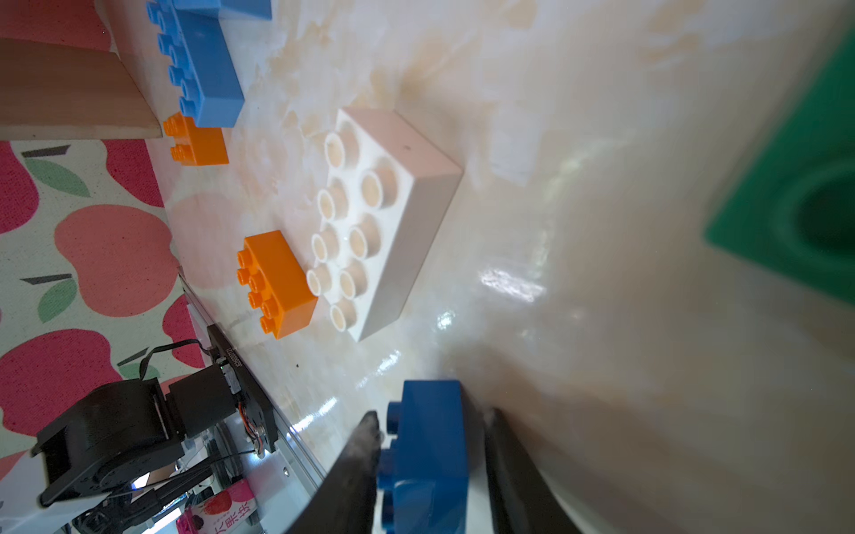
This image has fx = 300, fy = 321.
**Question:** Estimate the camera's range to the dark blue brick near (428,453). Measure in m.
**Answer:** 0.081 m.

